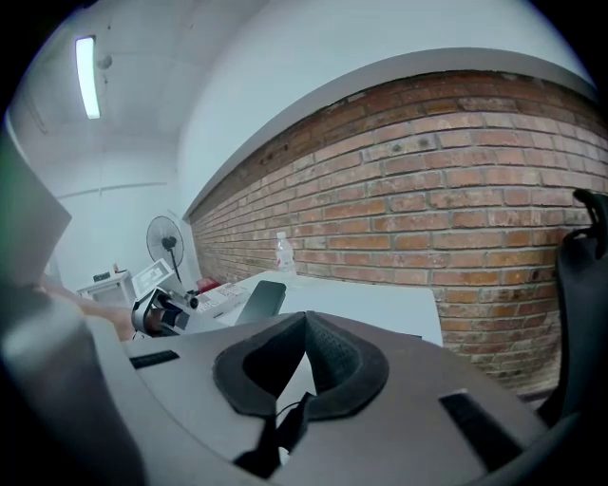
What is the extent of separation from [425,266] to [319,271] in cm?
40.7

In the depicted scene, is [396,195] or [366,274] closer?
[396,195]

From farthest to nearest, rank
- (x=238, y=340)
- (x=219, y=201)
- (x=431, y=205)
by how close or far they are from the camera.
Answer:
(x=219, y=201) > (x=431, y=205) > (x=238, y=340)

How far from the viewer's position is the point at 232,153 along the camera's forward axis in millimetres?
661

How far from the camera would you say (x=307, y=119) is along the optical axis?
0.513 meters

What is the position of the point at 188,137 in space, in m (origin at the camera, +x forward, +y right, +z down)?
(1.322, -1.536, -1.388)

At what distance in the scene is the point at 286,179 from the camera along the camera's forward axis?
652mm

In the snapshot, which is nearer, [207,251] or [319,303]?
[319,303]

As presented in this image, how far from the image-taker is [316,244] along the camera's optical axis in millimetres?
611

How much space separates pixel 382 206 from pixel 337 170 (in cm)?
21.0

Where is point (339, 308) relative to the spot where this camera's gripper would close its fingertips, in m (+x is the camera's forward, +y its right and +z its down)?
(0.288, 0.108, 0.141)

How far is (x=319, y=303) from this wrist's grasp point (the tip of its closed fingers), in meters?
0.364

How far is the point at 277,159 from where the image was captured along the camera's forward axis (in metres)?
0.661

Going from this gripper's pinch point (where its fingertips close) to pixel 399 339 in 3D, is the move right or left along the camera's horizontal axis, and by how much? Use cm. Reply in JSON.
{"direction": "right", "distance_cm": 6.0}

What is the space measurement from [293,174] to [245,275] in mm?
856

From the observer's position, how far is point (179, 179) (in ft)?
6.121

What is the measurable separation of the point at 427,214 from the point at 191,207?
2.243 meters

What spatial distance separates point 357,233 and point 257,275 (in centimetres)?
57.7

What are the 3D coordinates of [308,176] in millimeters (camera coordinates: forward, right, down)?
(575, 13, -280)

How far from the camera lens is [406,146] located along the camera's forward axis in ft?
1.114

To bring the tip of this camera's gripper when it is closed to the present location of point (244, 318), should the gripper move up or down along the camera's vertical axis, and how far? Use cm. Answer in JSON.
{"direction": "down", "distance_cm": 4.4}

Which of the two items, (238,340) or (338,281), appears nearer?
(238,340)

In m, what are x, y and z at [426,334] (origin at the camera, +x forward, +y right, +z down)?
(0.215, 0.253, 0.193)

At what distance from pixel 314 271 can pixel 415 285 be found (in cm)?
40.5

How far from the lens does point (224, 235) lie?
3.997 feet

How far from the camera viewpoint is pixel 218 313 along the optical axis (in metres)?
0.409

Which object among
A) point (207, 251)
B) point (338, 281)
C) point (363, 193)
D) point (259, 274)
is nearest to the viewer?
point (363, 193)
